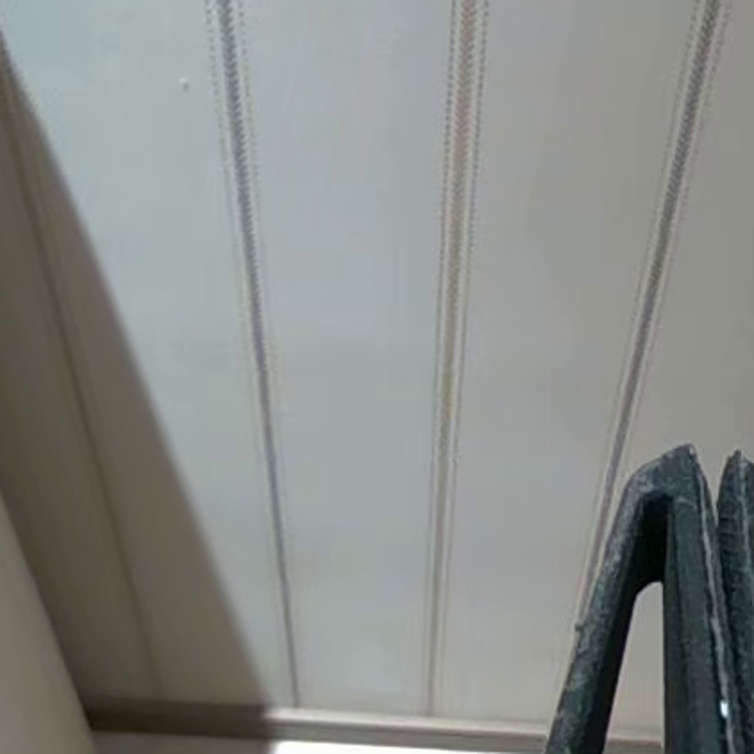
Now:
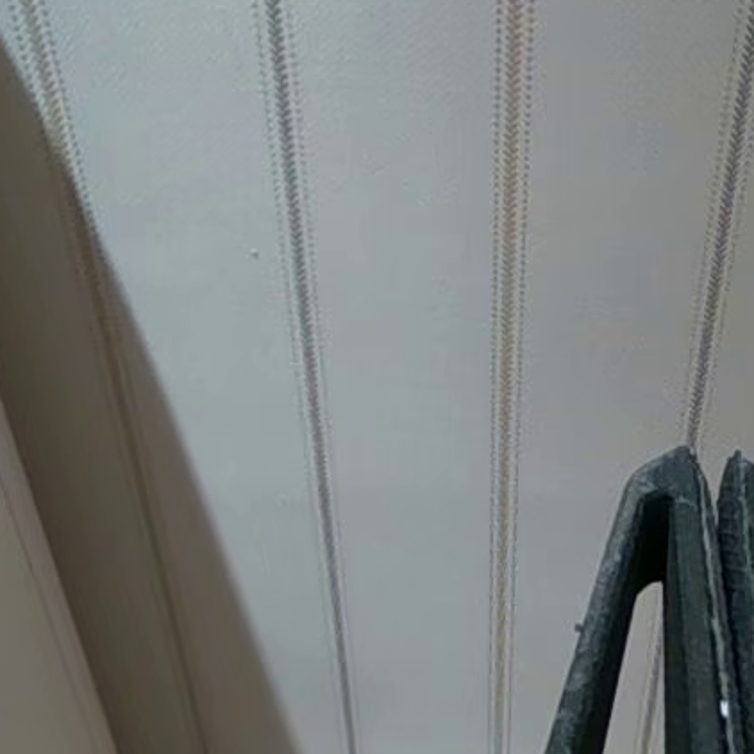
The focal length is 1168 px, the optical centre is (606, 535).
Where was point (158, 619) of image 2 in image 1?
[80, 466]
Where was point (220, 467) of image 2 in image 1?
[145, 312]
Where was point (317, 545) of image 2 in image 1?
[249, 399]
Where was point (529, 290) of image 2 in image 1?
[483, 141]
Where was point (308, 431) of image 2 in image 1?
[240, 279]
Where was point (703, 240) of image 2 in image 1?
[672, 98]
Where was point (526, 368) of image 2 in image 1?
[476, 225]
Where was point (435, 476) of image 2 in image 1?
[376, 333]
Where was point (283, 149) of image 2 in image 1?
out of view
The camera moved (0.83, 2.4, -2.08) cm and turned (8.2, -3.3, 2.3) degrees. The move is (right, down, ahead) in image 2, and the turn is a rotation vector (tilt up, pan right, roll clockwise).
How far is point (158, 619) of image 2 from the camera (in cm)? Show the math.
Match in image 1: (80, 466)
Lens distortion: small
Without the rotation = (80, 466) rotated by (-8.2, 3.3, -2.3) degrees = (159, 653)
Parallax in y = 653 − 619 = 34 px
Pixels from centre = 653 − 535 = 118 px
Depth = (focal length × move down − pixels from centre × move ahead) ÷ parallax = (1168 × 2.4 − 118 × (-2.08)) ÷ 34 = (2803.2 − (-245.44)) ÷ 34 = 3048.64 ÷ 34 = 89.7 cm
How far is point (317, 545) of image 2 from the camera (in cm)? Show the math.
Match in image 1: (249, 399)
Lens distortion: small
Without the rotation = (249, 399) rotated by (-8.2, 3.3, -2.3) degrees = (321, 580)
Parallax in y = 580 − 545 = 35 px
Pixels from centre = 580 − 535 = 45 px
Depth = (focal length × move down − pixels from centre × move ahead) ÷ parallax = (1168 × 2.4 − 45 × (-2.08)) ÷ 35 = (2803.2 − (-93.6)) ÷ 35 = 2896.8 ÷ 35 = 82.8 cm
